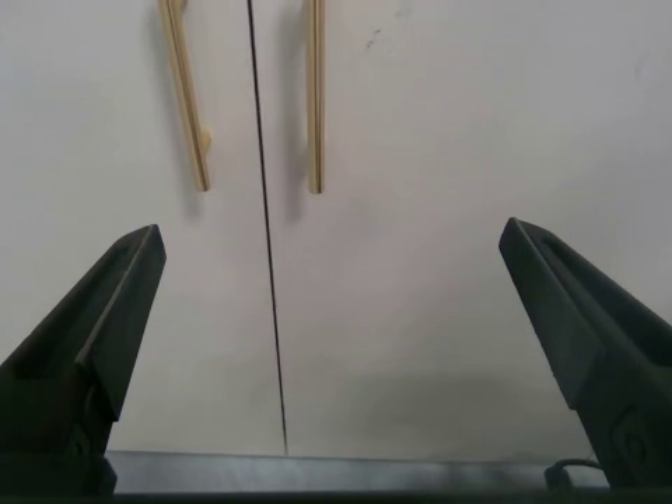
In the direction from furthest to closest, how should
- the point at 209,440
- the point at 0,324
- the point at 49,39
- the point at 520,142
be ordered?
the point at 209,440 → the point at 0,324 → the point at 520,142 → the point at 49,39

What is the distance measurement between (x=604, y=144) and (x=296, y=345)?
28.2 cm

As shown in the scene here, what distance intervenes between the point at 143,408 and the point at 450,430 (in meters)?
0.356

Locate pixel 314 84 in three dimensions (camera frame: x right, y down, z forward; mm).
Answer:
(-12, -90, 242)

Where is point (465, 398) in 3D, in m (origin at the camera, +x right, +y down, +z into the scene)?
(0.138, 0.157, 0.491)

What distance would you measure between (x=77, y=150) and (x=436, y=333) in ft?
1.048

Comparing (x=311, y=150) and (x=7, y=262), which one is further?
(x=7, y=262)

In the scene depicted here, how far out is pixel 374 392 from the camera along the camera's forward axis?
475 millimetres

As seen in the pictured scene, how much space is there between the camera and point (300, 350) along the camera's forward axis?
41.8cm

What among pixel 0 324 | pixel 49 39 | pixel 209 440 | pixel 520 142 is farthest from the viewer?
pixel 209 440

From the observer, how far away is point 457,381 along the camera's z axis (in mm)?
467

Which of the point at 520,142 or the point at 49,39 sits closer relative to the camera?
the point at 49,39

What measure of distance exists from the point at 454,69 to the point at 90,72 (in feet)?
0.660

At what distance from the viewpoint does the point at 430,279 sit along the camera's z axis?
1.193ft

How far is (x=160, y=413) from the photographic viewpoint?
48.5 cm

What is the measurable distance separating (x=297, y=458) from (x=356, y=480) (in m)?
0.157

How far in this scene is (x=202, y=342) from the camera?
0.402 metres

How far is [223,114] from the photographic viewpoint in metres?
0.261

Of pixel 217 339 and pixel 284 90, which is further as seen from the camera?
pixel 217 339

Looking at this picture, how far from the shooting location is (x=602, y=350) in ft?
0.284

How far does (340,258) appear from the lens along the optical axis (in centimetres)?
34.2

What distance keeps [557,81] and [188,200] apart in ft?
0.773

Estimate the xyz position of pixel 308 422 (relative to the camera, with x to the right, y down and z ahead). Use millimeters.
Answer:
(-32, 196, 514)
